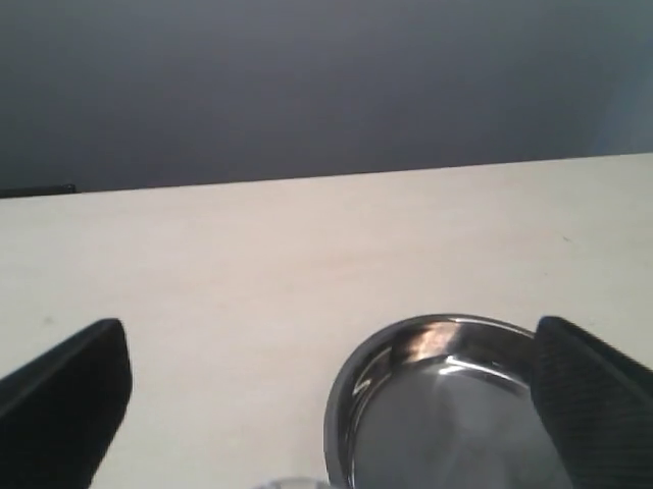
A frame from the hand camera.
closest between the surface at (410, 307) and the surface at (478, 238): The surface at (410, 307)
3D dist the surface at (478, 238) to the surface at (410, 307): 15.5 cm
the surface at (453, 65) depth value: 94.4 cm
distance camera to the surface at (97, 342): 10.5 cm
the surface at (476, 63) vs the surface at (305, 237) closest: The surface at (305, 237)
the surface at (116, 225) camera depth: 52.8 cm
